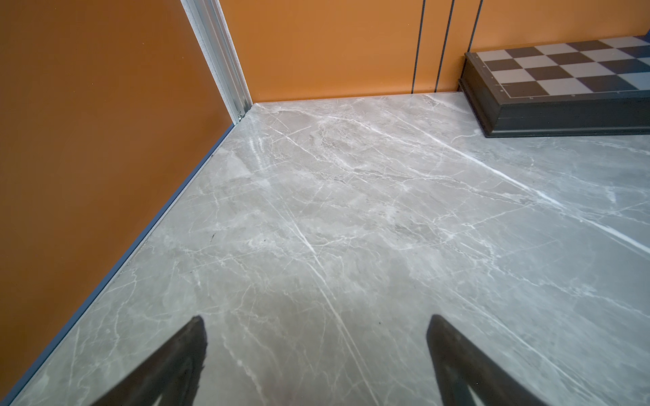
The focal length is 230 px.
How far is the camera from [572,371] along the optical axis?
0.127 meters

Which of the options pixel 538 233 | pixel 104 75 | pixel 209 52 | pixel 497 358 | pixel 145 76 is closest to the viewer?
pixel 497 358

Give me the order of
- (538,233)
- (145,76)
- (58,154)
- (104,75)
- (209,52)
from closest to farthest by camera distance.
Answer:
(538,233) → (58,154) → (104,75) → (145,76) → (209,52)

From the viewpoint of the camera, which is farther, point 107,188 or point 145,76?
point 145,76

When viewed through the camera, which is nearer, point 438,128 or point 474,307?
point 474,307

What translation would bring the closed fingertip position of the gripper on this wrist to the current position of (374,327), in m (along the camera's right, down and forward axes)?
(0.040, 0.032, 0.062)

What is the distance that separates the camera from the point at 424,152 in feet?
0.880

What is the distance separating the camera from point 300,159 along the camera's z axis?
0.298 m

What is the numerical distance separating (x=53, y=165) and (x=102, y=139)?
53 millimetres

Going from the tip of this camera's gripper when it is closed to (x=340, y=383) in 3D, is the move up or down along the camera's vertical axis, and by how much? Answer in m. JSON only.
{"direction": "down", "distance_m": 0.055}

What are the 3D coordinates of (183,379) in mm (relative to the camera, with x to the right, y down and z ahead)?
(-47, 60, 81)

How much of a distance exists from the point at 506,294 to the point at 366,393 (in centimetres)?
11.4

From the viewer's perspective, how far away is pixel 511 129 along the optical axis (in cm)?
26.0

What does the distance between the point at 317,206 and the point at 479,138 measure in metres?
0.209

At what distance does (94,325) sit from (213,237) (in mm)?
111

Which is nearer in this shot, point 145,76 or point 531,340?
point 531,340

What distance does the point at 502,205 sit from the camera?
20.4cm

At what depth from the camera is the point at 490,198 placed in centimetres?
21.1

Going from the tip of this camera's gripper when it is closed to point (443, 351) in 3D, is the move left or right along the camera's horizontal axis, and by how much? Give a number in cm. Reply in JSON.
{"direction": "right", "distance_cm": 4.7}

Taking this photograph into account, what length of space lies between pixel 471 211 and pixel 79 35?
43.1 centimetres

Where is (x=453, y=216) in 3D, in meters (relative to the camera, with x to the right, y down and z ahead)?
(0.123, 0.014, 0.205)

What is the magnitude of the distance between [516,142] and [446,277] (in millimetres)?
190

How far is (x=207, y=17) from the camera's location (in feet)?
1.235

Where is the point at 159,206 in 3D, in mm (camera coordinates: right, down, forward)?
(-234, 10, 340)

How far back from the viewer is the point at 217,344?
0.166 m

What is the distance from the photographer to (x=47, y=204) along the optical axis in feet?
0.745

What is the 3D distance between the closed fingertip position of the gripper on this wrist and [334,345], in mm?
74
